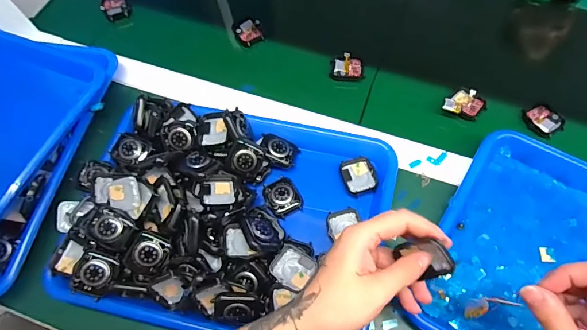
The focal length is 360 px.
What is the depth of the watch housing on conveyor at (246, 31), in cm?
52.5
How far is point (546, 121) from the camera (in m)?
0.46
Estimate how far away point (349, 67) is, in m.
0.49
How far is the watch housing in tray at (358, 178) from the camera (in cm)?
42.6
